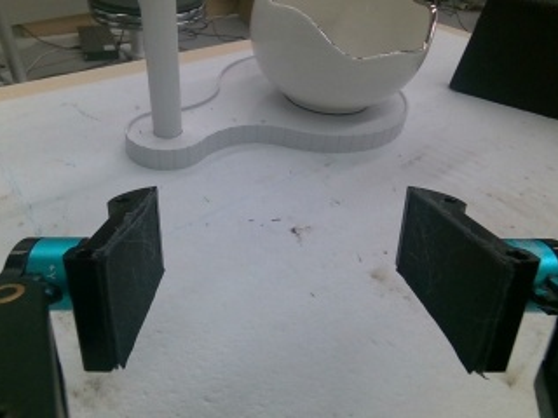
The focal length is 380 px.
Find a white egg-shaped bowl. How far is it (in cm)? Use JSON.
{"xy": [313, 65], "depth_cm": 25.7}
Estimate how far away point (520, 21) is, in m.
0.327
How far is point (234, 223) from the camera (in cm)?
22.2
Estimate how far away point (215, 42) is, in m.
2.222
